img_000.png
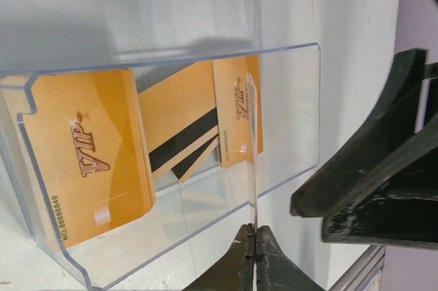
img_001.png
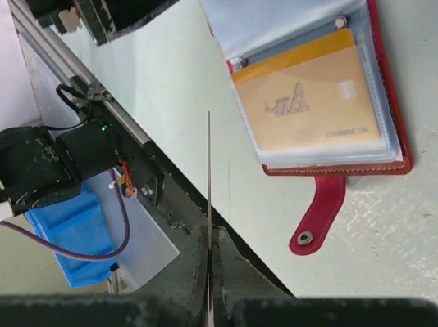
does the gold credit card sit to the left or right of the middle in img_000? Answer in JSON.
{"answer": "left"}

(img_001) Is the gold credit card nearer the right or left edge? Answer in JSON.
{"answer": "right"}

